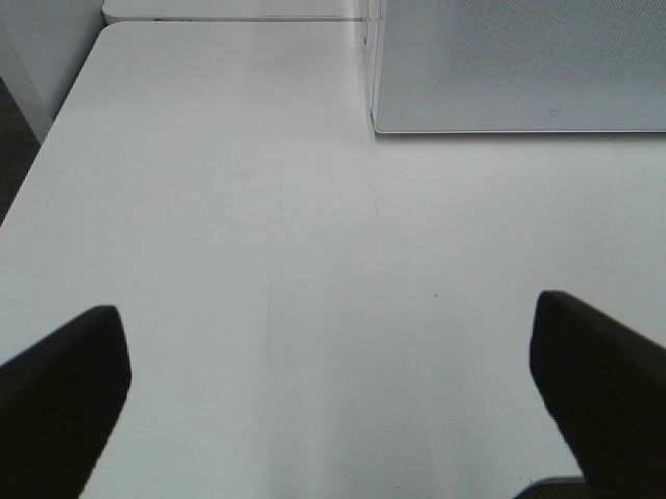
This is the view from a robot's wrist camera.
Nearer to camera: point (587, 312), or point (508, 128)?
Answer:
Point (587, 312).
How far back is point (258, 174) relative to point (27, 307), as seen by the camera? Roughly is fine. Write numbers in words.
Answer:
Ten centimetres.
Could you work out the distance between point (483, 153) and point (30, 396)? Roughly is fine. Write numbers in words.
Answer:
Fifty centimetres.
Estimate the distance from the camera to point (483, 153). Roughly is fine. Write numbers in words.
Answer:
Fifty-three centimetres.
